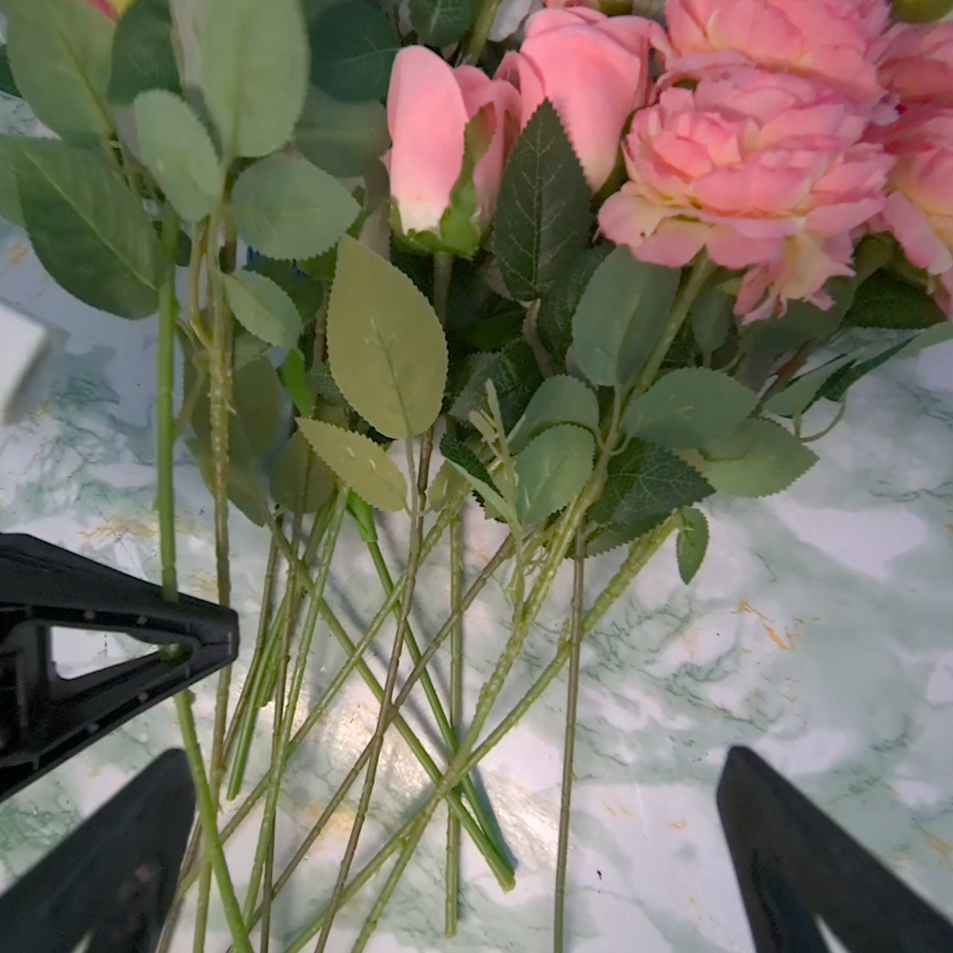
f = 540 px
1. Is the stem @ x=574, y=664 positioned to the left or right of the gripper in this frame? Return JSON.
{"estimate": "right"}
2. how far till the fingertips are even with the stem @ x=574, y=664
Use centimeters. Return JSON.
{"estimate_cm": 11.2}
